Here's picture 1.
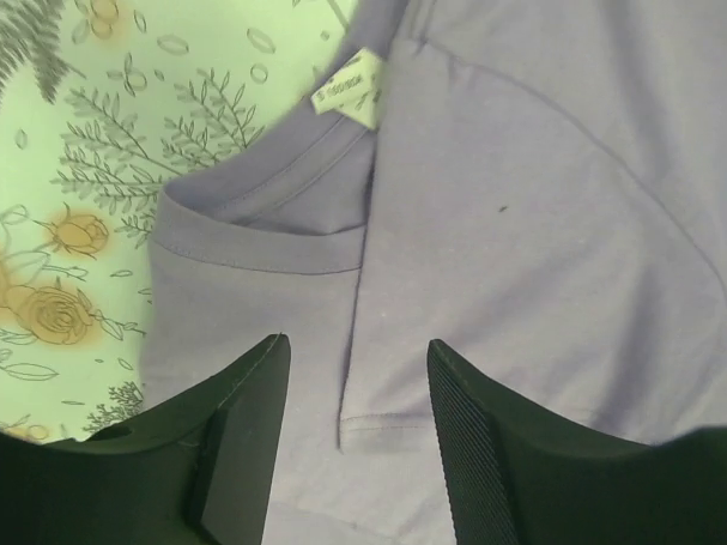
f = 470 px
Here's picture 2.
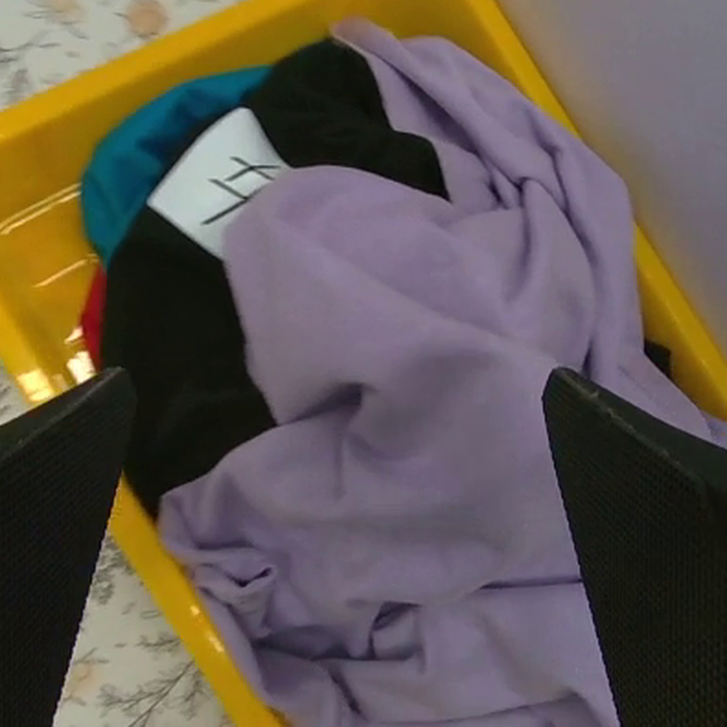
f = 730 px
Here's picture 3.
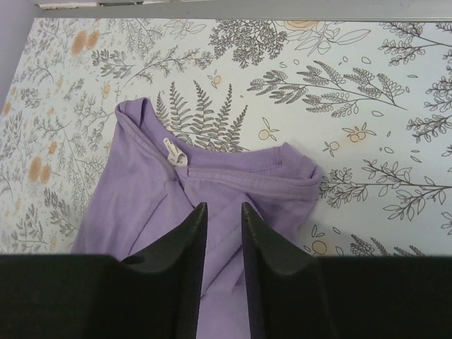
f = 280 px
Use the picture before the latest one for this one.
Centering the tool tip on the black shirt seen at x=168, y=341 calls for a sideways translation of 59 mm to the left.
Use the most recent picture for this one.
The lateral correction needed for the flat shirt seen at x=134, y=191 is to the left.
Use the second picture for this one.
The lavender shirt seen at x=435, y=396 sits 66 mm from the gripper's fingertips.
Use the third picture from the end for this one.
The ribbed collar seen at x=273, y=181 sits 85 mm from the gripper's fingertips.
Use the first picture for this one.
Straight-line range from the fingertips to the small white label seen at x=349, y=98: 103 mm.
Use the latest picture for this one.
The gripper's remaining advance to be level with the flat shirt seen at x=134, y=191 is 79 mm.
